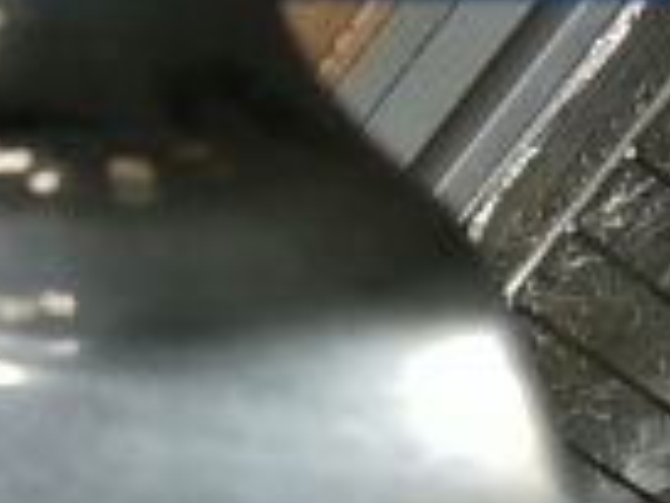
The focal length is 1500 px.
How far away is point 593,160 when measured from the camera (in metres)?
0.333

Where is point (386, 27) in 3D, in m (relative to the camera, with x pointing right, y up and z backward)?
(0.011, 0.049, -0.328)

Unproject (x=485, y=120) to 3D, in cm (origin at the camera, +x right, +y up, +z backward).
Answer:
(3.2, 2.8, -32.4)

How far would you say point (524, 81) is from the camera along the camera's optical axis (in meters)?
0.320

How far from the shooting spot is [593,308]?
35.0cm

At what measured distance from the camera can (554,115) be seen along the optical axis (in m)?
0.320

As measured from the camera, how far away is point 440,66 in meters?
0.327

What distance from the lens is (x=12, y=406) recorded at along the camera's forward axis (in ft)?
0.267

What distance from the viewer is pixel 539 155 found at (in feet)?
1.058

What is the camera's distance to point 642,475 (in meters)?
0.375

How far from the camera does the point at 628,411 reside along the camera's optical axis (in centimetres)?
36.6

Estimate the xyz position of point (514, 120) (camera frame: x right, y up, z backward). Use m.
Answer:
(0.038, 0.028, -0.320)
